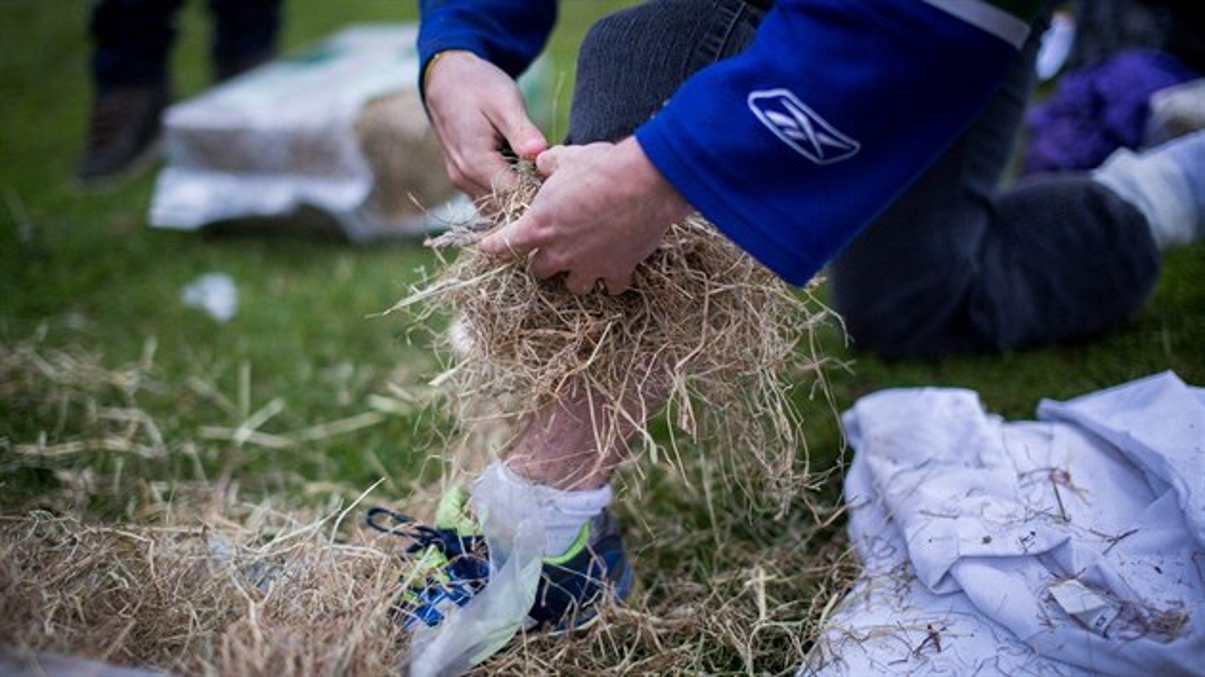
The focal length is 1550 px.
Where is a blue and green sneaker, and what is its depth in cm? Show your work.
Location: (469, 568)
Edges: (368, 523), (630, 582)
Apparent size = √((630 − 368)² + (582 − 523)²) = 269 px
Actual size ≈ 19.5 cm
Depth = focal length × actual size ÷ apparent size = 1550 × 19.5 ÷ 269 = 112.4 cm
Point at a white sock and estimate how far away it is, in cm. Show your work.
Location: (559, 507)
Edges: (490, 463), (588, 521)
Apparent size = √((588 − 490)² + (521 − 463)²) = 114 px
Actual size ≈ 8.1 cm
Depth = focal length × actual size ÷ apparent size = 1550 × 8.1 ÷ 114 = 110.1 cm
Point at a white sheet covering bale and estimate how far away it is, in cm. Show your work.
Location: (318, 142)
Edges: (165, 165), (547, 108)
Apparent size = √((547 − 165)² + (165 − 108)²) = 386 px
Actual size ≈ 50.2 cm
Depth = focal length × actual size ÷ apparent size = 1550 × 50.2 ÷ 386 = 201.6 cm
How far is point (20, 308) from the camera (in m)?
1.787
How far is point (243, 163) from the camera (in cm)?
203.5
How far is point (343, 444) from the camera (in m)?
1.481
